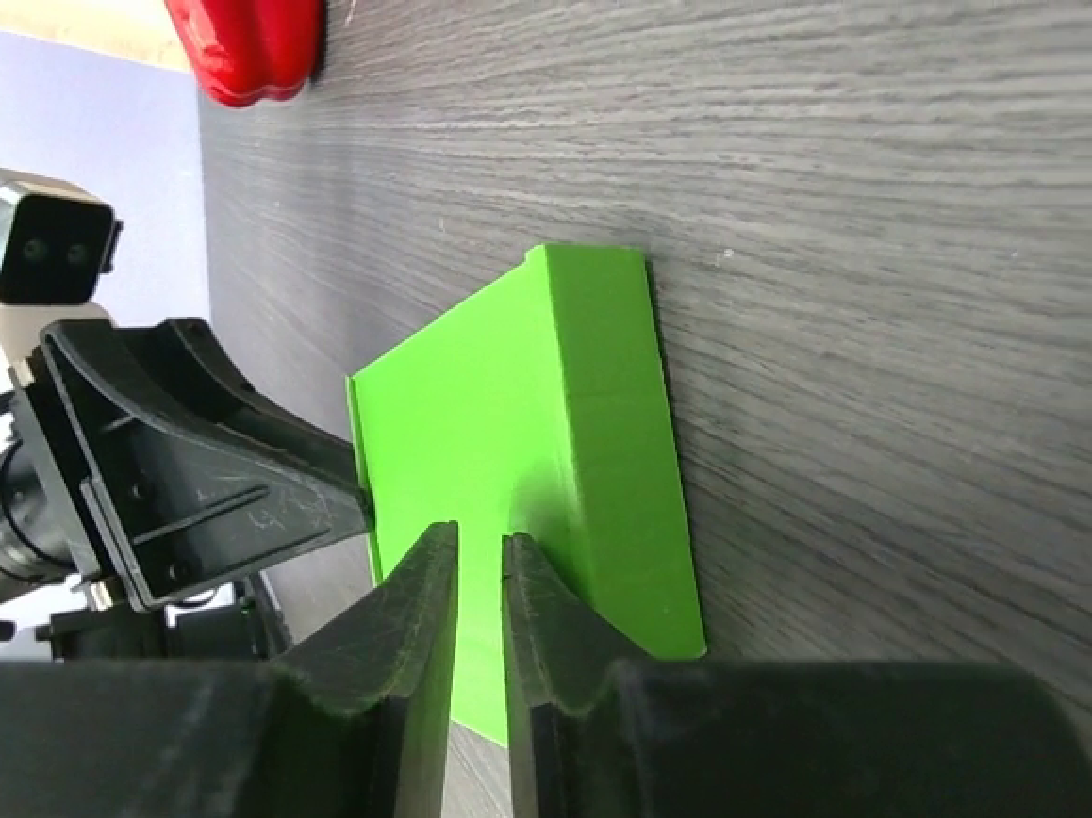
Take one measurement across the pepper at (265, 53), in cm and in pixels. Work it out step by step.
Real span ≈ 5.2 cm
Edge pixels: (187, 53), (317, 53)
Span in pixels = 317 - 187 = 130 px
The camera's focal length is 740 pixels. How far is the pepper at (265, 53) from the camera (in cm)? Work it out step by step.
Depth = focal length × real span / span in pixels = 740 × 5.2 / 130 = 29.6 cm
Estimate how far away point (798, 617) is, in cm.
12.3
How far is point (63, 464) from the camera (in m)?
0.244
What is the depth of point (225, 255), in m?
0.580
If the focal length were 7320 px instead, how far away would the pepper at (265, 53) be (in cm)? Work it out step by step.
Depth = focal length × real span / span in pixels = 7320 × 5.2 / 130 = 292.8 cm
